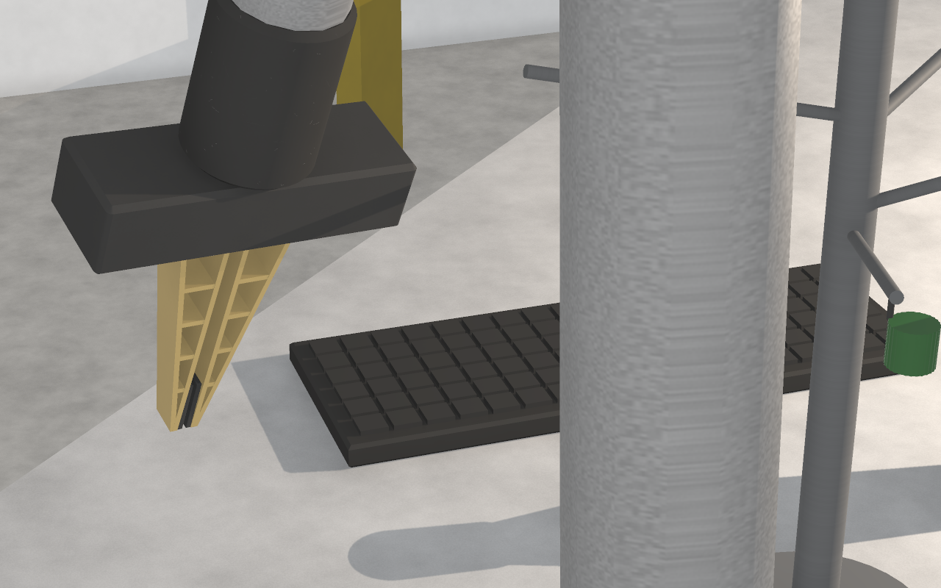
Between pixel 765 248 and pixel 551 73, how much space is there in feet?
1.182

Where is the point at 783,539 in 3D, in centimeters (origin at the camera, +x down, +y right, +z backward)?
(12.5, 15.9, -100.7)

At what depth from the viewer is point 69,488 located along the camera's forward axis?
3.440 ft

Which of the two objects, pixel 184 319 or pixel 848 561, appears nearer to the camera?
pixel 184 319

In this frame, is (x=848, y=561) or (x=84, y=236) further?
(x=848, y=561)

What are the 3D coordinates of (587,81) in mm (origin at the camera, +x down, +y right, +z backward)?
(-43, 23, -399)

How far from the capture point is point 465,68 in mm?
3548

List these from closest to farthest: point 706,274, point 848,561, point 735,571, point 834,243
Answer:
1. point 706,274
2. point 735,571
3. point 834,243
4. point 848,561

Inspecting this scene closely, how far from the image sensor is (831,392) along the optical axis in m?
0.858

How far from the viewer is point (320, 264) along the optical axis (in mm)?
2806

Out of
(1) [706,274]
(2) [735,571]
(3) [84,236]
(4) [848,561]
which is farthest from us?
(4) [848,561]

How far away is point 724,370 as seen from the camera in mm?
415

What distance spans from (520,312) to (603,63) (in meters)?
0.813

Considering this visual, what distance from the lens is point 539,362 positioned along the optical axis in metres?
1.141

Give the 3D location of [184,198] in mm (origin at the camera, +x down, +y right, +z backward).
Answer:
(-37, -111, -768)

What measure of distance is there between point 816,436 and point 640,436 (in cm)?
46.5

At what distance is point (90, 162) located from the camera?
76.7 centimetres

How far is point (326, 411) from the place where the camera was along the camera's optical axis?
1101mm

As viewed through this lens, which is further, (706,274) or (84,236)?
(84,236)

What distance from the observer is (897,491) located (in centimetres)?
104.8

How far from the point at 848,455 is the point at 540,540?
19.3 centimetres

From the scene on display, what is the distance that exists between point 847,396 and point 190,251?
290 mm

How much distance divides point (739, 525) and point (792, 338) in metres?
0.748
